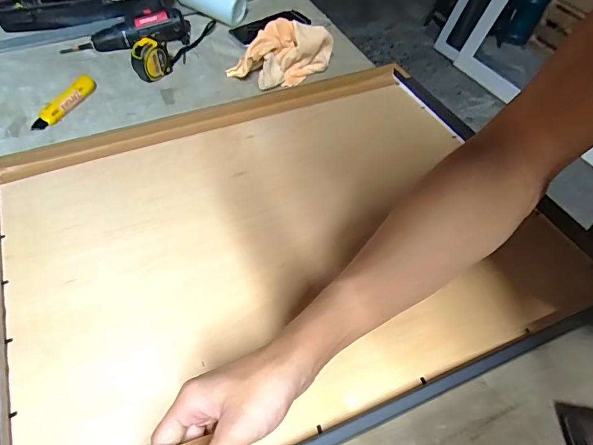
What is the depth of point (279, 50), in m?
0.670
